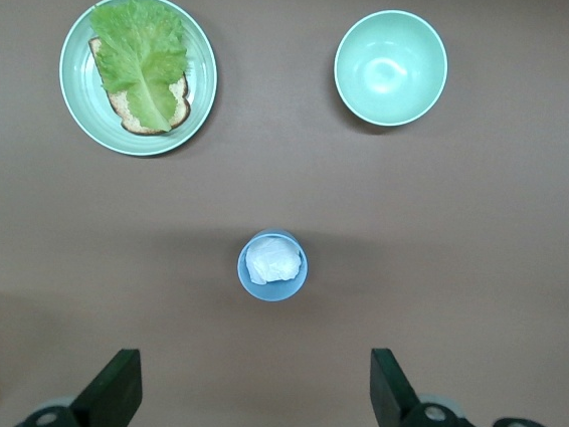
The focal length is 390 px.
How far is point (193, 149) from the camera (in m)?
0.525
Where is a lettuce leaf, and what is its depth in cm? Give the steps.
Pixel: (141, 57)
Edge pixels: (99, 70), (185, 59)
Apparent size = √((185 − 99)² + (70 − 59)²) = 87 px
Real size ≈ 11.2 cm
Distance from the camera = focal length × real size / apparent size = 390 × 11.2 / 87 = 50.2 cm
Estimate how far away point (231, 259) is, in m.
0.544
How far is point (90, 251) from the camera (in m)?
0.542
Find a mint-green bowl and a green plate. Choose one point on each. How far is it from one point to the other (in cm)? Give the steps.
Mint-green bowl: pixel (391, 62), depth ≈ 49.8 cm
Green plate: pixel (84, 95), depth ≈ 50.3 cm
Difference in the image plane ≈ 39.9 cm
Depth difference = 50.3 − 49.8 = 0.5 cm
Straight-line distance = √(difference in the image plane² + depth difference²) = √(39.9² + 0.5²) = 39.9 cm
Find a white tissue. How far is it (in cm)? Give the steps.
Pixel: (272, 258)
Edge pixels: (247, 264), (298, 255)
Apparent size = √((298 − 247)² + (264 − 255)²) = 52 px
Real size ≈ 6.4 cm
Distance from the camera = focal length × real size / apparent size = 390 × 6.4 / 52 = 48.0 cm
